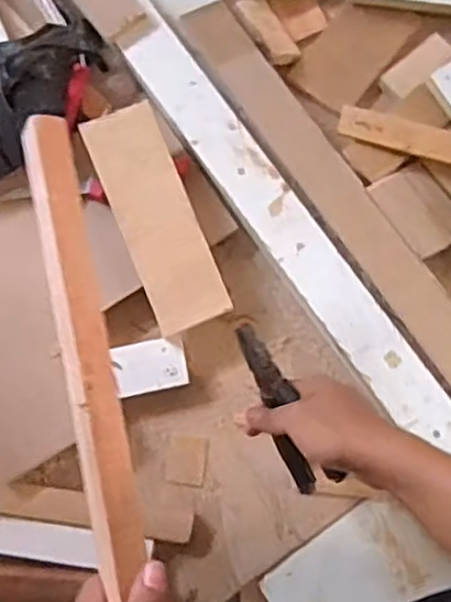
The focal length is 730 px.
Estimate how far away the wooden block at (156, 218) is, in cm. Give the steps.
Edge pixels: (114, 112), (201, 325)
Physical size ≈ 21.4 cm
Apparent size = sqrt((201 - 114)^2 + (325 - 112)^2) = 230 px
Depth = focal length * physical size / apparent size = 730 * 21.4 / 230 = 67.9 cm
